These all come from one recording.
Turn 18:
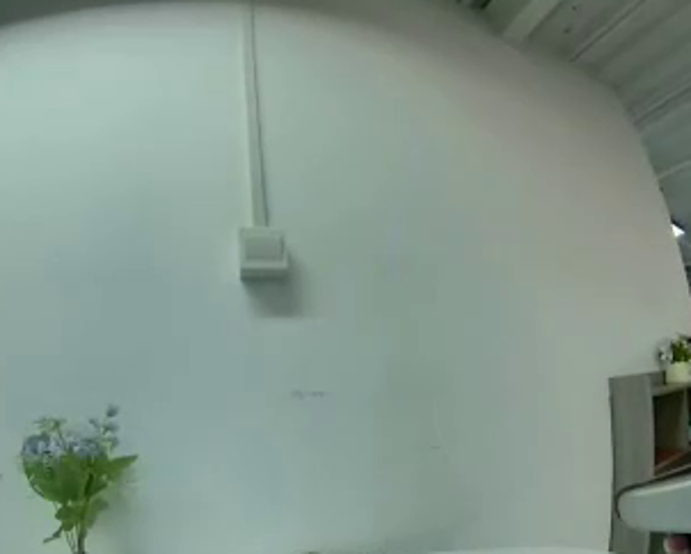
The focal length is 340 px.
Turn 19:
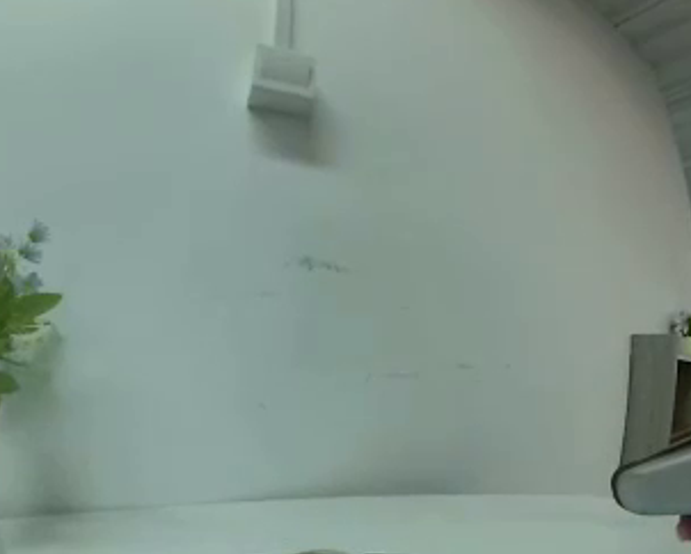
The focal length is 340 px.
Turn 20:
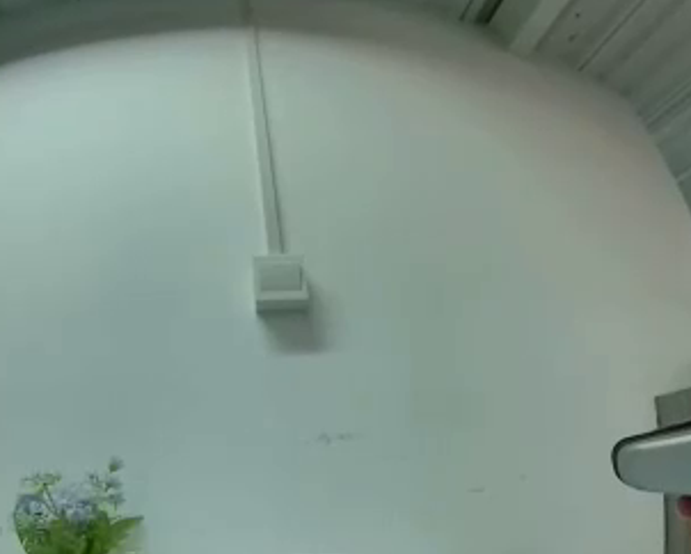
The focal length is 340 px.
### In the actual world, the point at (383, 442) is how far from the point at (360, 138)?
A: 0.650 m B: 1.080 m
A

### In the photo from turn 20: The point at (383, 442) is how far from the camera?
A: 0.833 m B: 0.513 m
B

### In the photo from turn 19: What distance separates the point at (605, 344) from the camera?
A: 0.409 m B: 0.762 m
B

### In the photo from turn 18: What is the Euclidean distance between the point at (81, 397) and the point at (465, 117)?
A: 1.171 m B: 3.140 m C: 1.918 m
A

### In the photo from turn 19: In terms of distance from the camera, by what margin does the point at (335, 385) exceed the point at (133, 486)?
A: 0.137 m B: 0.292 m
A

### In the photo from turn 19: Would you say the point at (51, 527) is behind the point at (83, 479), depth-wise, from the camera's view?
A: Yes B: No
B

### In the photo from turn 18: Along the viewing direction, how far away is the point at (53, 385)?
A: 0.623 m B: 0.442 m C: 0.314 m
B

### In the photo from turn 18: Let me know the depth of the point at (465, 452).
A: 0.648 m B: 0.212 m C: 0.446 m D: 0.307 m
A

